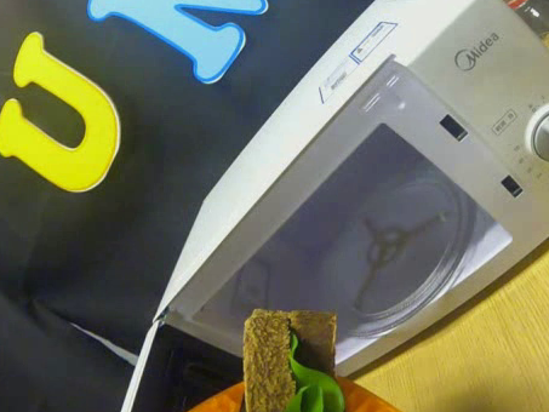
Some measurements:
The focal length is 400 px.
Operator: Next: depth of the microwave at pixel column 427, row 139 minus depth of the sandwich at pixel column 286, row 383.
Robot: 0.118 m.
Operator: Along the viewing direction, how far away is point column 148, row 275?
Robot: 0.839 m.
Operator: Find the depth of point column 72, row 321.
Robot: 0.946 m.
